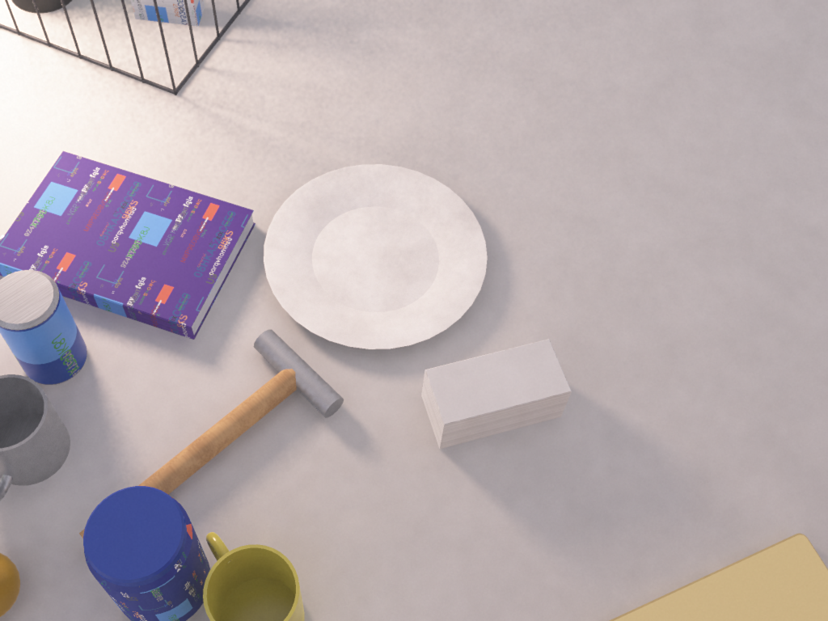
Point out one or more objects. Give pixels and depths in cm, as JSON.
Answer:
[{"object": "mug", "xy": [251, 585], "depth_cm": 91.3}, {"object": "hammer", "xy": [250, 411], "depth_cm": 98.0}]

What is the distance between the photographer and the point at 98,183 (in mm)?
1114

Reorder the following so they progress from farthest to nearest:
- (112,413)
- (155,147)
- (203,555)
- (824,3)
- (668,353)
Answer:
(824,3) → (155,147) → (668,353) → (112,413) → (203,555)

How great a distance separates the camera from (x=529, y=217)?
1.15m

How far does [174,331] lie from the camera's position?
104.6 centimetres

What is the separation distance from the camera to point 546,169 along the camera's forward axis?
1.19m

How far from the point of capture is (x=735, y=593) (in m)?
0.92

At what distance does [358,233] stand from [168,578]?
471mm

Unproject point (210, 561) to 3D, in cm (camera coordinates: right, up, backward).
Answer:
(-19.2, -23.7, -92.6)

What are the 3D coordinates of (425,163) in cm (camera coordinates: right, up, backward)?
(1.4, 17.7, -118.6)

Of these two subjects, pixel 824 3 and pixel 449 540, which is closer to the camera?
pixel 449 540

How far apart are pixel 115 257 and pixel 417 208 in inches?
13.48

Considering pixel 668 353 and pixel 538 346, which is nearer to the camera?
pixel 538 346

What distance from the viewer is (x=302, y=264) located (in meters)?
1.09

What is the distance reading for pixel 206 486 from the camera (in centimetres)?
96.4

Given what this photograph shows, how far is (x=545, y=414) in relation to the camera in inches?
39.42

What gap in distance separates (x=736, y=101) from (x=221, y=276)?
694 millimetres

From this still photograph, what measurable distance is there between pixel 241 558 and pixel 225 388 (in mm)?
217
